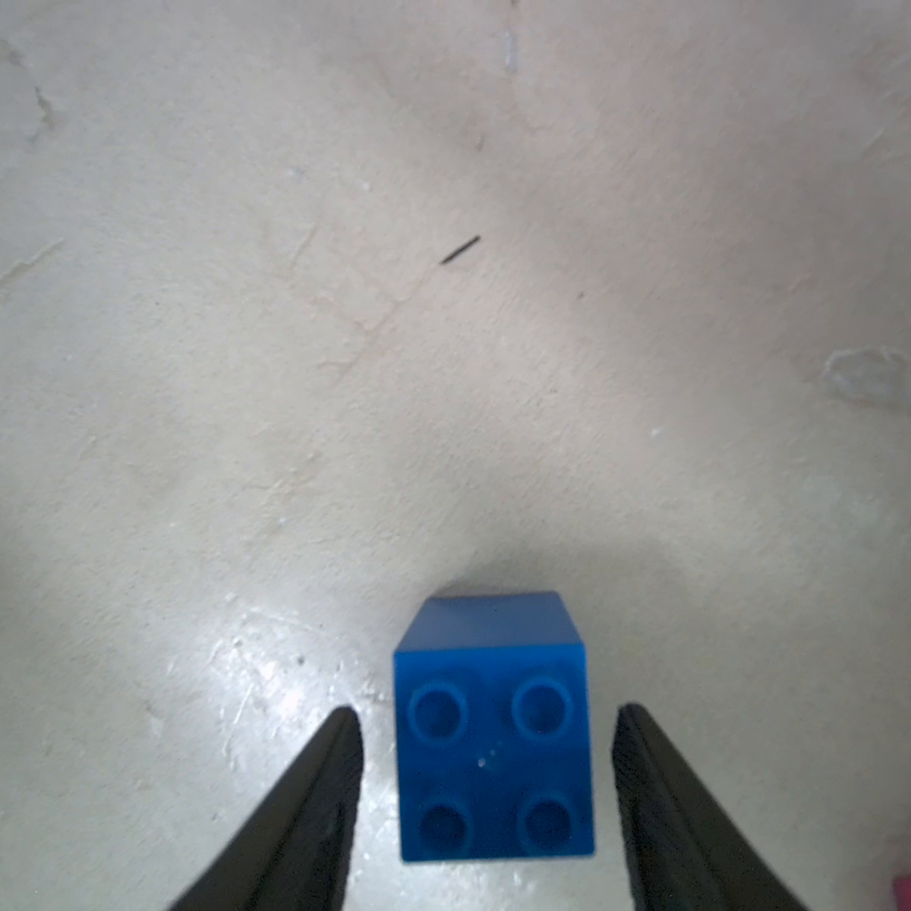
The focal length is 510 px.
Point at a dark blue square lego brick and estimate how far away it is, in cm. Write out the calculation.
Pixel: (492, 733)
Edge pixels: (397, 731), (588, 723)
Span in pixels = sqrt((588 - 397)**2 + (731 - 723)**2) = 191 px
Actual span ~ 3.1 cm
Distance = focal length * actual span / span in pixels = 510 * 3.1 / 191 = 8.3 cm
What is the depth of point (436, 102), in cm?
12.9
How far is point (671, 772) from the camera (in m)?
0.076
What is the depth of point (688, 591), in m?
0.122
